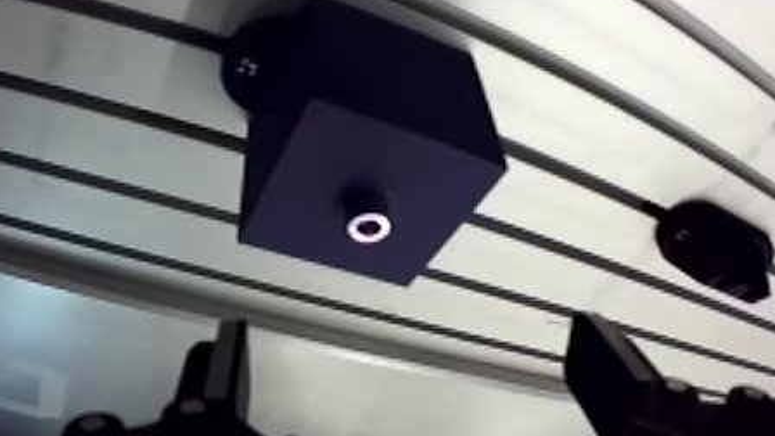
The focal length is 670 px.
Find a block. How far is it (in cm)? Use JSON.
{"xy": [362, 139], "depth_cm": 21.3}
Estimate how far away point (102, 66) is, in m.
0.27
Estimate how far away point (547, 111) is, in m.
0.28
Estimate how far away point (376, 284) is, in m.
0.39
